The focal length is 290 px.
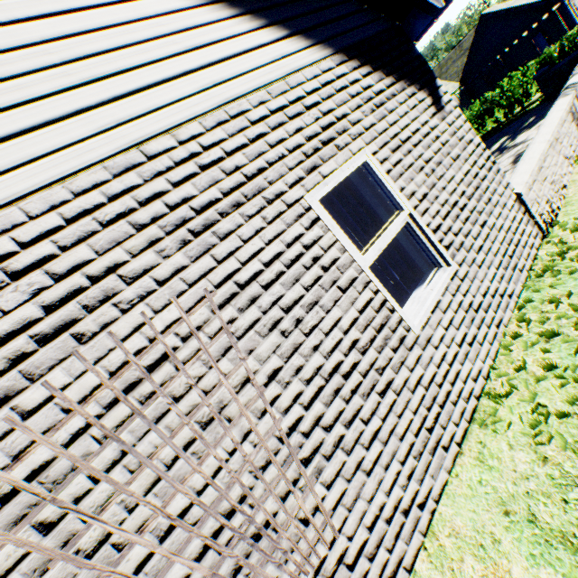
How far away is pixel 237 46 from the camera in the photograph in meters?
2.49

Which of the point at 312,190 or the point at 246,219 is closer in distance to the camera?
the point at 246,219

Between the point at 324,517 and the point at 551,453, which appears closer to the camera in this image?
the point at 324,517

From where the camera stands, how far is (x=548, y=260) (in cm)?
366

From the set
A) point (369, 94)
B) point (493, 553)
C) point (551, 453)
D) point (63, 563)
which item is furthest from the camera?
point (369, 94)

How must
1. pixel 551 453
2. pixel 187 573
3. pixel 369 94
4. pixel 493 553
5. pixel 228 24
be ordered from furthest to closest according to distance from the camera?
pixel 369 94 > pixel 228 24 > pixel 551 453 > pixel 493 553 > pixel 187 573

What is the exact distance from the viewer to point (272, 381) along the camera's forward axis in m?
1.97

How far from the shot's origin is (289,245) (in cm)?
227

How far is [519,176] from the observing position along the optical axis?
14.2 ft

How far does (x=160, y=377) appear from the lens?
1.69m

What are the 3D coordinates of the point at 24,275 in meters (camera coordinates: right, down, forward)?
(-1.39, -0.07, 1.52)

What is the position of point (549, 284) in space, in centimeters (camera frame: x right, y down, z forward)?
(303, -6, 336)

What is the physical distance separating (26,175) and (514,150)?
36.2ft

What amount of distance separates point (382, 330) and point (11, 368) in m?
2.42

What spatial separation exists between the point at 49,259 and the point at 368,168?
2.71 metres

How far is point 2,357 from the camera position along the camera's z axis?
141 cm

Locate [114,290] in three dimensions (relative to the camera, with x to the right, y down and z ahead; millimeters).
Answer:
(-1017, 8, 1683)

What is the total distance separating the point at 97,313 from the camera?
1621 mm

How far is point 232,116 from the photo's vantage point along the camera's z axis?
231cm

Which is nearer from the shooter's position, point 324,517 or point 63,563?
point 63,563

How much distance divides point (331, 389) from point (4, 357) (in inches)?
75.2

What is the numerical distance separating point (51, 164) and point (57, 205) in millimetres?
256

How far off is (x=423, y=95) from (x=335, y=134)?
5.76 feet
